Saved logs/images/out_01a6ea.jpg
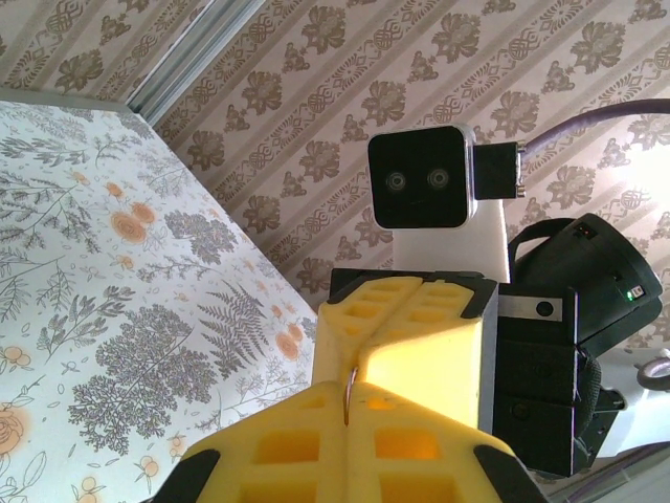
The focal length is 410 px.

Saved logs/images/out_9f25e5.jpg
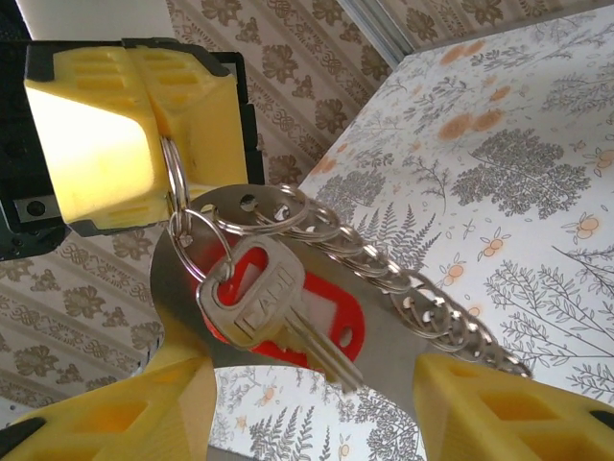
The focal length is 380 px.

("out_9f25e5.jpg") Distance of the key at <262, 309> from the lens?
About 8.3 cm.
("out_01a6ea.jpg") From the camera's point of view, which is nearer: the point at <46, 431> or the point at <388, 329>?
The point at <388, 329>.
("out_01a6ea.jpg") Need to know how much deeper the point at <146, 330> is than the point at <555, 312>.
About 20.9 cm.
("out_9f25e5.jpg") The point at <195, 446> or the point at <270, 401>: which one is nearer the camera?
The point at <195, 446>.
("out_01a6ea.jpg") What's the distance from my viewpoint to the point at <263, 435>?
About 7.0 cm.
